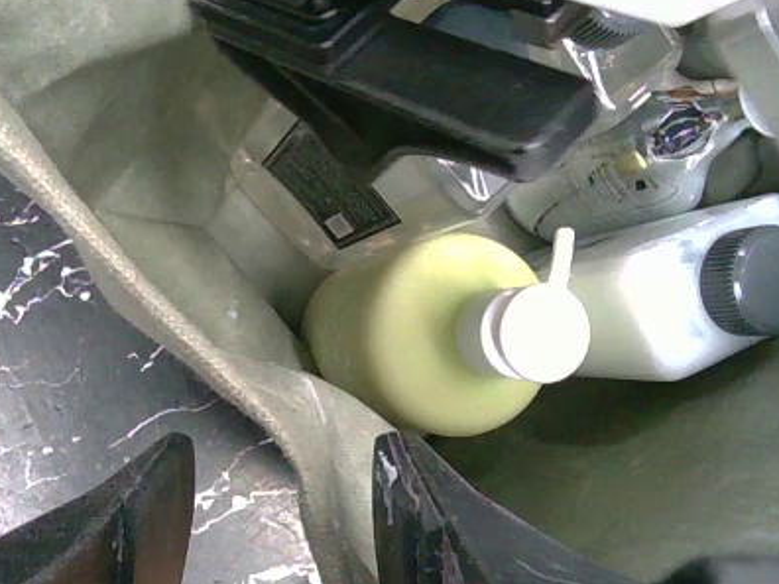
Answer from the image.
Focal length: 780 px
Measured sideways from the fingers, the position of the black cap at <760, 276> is 0.146 metres right.
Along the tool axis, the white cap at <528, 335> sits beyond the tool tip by 0.071 metres.
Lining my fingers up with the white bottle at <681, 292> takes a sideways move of 0.126 metres right.
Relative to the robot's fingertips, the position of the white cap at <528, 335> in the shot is higher.
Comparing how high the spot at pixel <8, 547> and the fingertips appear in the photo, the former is lower.
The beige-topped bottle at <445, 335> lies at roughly 0.267 metres from the camera.
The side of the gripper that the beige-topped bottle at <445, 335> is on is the right.
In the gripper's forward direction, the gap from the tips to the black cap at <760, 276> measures 0.089 metres.
